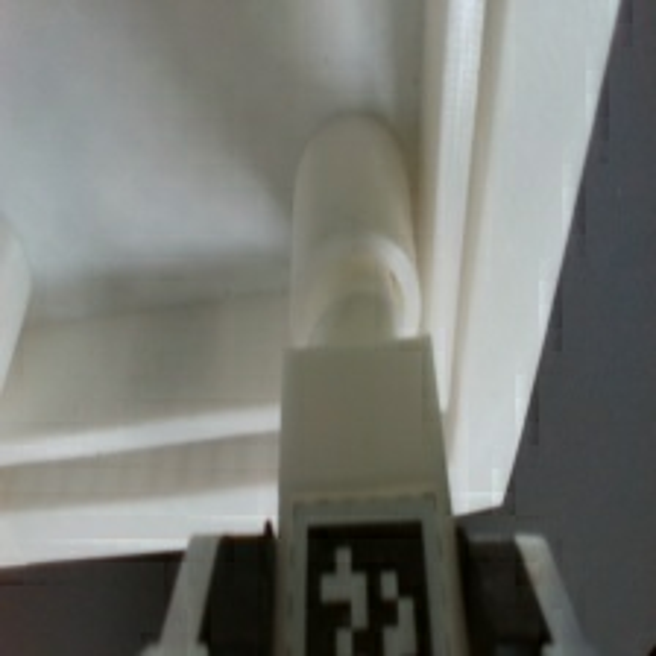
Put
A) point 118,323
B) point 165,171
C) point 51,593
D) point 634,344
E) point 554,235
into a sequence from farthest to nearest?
point 51,593 → point 634,344 → point 118,323 → point 165,171 → point 554,235

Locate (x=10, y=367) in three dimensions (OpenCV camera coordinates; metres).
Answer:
(-0.102, 0.008, 0.146)

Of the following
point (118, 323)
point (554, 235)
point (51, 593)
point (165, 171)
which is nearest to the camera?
point (554, 235)

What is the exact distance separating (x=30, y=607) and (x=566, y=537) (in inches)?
11.12

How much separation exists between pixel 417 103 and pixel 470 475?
2.86 inches

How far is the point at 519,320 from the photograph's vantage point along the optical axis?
0.396 feet

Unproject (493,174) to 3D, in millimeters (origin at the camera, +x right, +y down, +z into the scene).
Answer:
(35, -18, 101)

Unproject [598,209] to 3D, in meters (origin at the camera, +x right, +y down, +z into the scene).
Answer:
(0.082, -0.020, 0.144)

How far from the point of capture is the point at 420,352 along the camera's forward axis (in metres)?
0.084

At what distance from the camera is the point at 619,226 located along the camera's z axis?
147 millimetres

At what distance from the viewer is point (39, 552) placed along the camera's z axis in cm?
16.7

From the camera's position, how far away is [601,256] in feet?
0.500

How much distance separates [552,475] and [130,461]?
0.176 m

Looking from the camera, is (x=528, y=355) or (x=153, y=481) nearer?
(x=528, y=355)

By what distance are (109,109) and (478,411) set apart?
0.369ft

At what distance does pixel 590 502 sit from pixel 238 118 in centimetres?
19.4

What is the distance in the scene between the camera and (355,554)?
7.2 cm

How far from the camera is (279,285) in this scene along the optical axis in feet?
0.485

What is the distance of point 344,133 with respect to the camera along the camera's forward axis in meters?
0.119

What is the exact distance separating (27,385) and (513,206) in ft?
0.470

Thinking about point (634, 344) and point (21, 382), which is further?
point (634, 344)

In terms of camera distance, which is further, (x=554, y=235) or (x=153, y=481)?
(x=153, y=481)

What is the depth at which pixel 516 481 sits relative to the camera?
0.211 m
